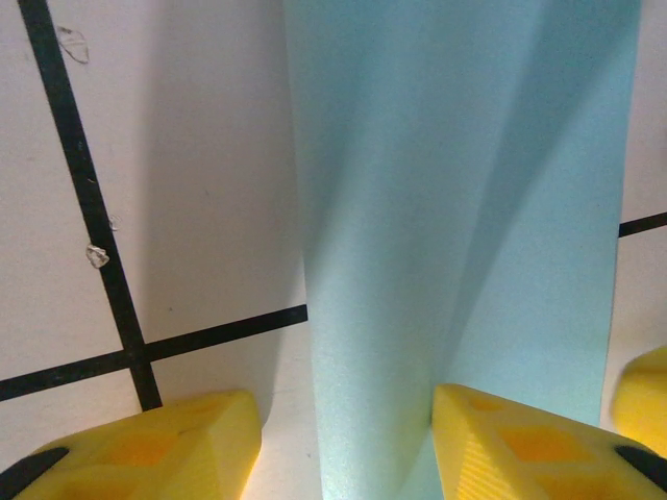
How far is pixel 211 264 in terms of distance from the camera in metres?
0.081

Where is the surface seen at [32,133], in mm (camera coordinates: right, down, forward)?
(-50, -20, 68)

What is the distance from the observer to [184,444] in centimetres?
6.6

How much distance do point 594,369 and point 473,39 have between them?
3.95 inches

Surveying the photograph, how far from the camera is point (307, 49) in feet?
0.256

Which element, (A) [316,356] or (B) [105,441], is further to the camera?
(A) [316,356]

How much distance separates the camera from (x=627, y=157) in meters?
0.108

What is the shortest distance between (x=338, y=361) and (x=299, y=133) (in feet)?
0.167

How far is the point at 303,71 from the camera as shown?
7.9cm

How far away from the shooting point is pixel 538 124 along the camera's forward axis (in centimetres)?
9.8

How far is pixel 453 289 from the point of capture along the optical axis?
0.329 feet

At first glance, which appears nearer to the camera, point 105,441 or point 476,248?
point 105,441

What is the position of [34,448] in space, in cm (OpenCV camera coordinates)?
(-5.7, 3.8, 7.8)

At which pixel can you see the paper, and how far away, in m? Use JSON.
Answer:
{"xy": [448, 188], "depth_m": 0.094}

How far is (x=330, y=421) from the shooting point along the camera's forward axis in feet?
0.320
